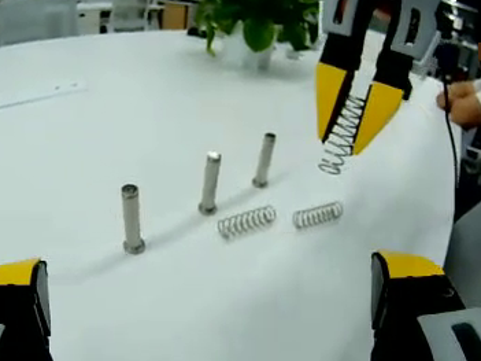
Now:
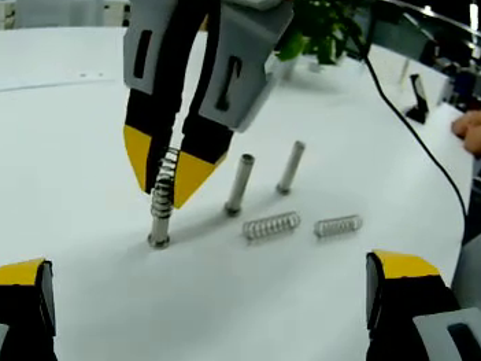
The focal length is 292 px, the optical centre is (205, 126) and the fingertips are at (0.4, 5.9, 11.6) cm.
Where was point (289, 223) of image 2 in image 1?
[265, 217]
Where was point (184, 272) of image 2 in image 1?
[163, 274]
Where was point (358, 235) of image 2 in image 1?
[339, 222]
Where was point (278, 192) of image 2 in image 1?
[253, 186]
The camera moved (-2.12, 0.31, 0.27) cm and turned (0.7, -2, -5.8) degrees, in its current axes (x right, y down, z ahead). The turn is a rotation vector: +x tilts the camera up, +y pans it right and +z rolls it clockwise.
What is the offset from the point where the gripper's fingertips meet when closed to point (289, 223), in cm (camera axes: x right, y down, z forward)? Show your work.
Match in image 1: (265, 217)
Lens distortion: too large to triangulate
Depth ~ 24.7 cm
Right of the camera ~ 7.7 cm
Down from the camera ~ 8.8 cm
From the fingertips = (right, down, depth) - fingertips = (7.7, 8.8, 24.7) - (0.4, 5.9, 11.6) = (7.3, 2.9, 13.1) cm
Would the fingertips close on that exact spot? no
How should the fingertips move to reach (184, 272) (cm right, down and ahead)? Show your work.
Match in image 1: (163, 274)
Lens distortion: too large to triangulate
Depth ~ 19.0 cm
Right of the camera ~ -1.5 cm
Down from the camera ~ 10.5 cm
From the fingertips = (right, down, depth) - fingertips = (-1.5, 10.5, 19.0) - (0.4, 5.9, 11.6) = (-1.9, 4.6, 7.4) cm
Would the fingertips close on that exact spot? no
